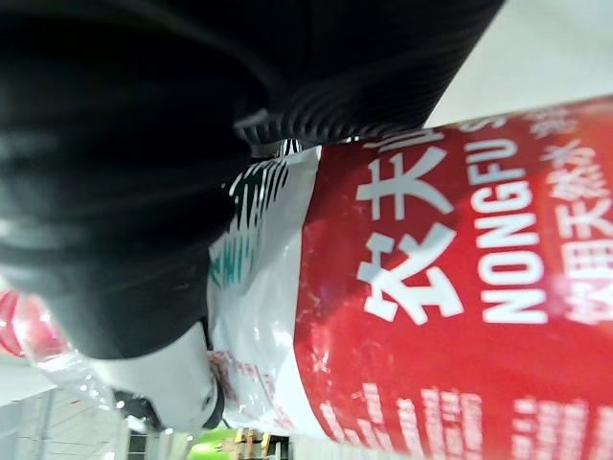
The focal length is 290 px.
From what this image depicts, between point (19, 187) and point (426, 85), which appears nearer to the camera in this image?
point (19, 187)

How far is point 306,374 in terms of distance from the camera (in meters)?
0.07

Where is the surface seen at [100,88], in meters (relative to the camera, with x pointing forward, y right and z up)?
(0.039, -0.027, 0.021)

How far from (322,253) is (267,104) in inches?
1.33

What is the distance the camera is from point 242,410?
8.3 cm

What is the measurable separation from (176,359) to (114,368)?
0.044 feet

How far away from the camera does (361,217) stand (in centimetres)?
6.3

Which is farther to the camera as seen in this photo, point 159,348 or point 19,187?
point 159,348

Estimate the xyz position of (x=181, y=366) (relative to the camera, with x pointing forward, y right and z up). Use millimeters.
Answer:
(72, -29, -31)

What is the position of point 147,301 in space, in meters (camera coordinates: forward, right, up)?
(0.061, -0.032, -0.012)

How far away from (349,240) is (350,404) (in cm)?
3.6

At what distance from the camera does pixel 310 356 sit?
0.216 feet

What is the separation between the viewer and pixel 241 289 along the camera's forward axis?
7.4cm

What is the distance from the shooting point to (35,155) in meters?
0.04

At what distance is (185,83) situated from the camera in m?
0.05

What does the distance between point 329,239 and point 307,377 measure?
0.03 metres

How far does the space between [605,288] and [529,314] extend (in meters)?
0.01

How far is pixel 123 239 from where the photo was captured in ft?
0.17

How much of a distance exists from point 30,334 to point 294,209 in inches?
4.36

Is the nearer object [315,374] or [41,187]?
[41,187]

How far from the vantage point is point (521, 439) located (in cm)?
5.2
